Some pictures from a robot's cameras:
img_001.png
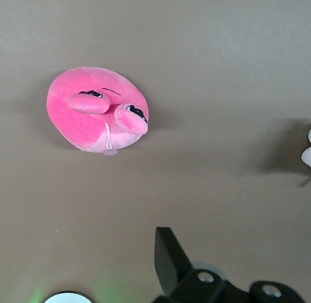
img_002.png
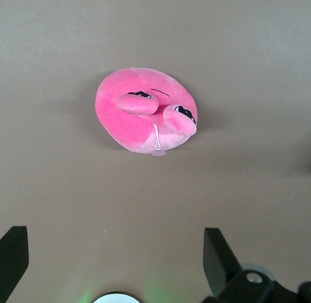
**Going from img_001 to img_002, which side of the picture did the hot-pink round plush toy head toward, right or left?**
right

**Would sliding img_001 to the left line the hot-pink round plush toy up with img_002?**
no

